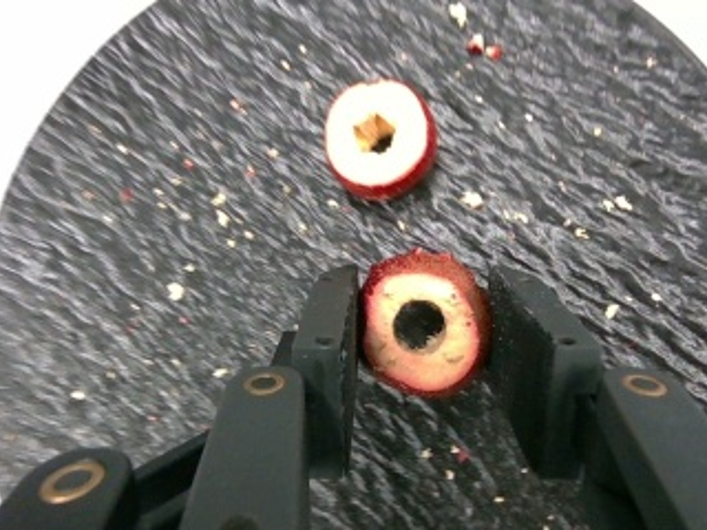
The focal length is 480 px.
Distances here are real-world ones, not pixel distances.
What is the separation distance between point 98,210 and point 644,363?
0.154 m

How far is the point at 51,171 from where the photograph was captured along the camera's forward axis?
14.5 cm

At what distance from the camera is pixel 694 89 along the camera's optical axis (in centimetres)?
10.9

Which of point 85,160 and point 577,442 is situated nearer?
point 577,442

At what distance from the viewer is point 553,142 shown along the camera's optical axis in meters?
0.122

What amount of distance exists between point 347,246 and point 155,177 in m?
0.062

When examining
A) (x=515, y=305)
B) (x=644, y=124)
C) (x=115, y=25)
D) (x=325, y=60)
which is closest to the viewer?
(x=515, y=305)

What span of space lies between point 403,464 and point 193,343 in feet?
0.224

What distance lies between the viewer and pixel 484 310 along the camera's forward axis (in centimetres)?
9.4

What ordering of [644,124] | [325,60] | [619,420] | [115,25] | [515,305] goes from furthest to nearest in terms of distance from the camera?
1. [115,25]
2. [325,60]
3. [644,124]
4. [515,305]
5. [619,420]

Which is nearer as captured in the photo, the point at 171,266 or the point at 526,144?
the point at 526,144

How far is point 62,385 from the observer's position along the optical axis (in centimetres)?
14.1

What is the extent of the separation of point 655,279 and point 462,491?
2.80 inches

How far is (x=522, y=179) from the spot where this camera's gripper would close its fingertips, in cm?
4.3

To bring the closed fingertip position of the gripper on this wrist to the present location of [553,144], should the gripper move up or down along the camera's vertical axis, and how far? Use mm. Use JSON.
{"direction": "up", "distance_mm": 38}

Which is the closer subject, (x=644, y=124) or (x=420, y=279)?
(x=420, y=279)

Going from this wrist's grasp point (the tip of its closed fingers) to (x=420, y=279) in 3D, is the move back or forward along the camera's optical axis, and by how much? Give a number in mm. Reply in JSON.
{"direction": "back", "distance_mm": 20}

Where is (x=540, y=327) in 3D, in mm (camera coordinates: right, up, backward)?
(29, -10, -74)

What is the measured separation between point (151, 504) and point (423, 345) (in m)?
0.052

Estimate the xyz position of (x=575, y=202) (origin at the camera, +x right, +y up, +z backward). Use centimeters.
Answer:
(5.7, 1.6, -11.9)

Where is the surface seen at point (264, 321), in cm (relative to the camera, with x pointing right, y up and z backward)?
(-2.5, -1.6, -13.8)

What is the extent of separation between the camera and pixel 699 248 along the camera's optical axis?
108mm

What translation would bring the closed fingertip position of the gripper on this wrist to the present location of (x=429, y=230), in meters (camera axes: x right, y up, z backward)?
(0.006, 0.016, -0.019)

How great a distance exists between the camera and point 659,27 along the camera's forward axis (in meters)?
0.112

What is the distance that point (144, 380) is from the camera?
14.1cm

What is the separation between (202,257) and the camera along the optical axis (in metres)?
0.144

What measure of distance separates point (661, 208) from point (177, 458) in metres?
0.116
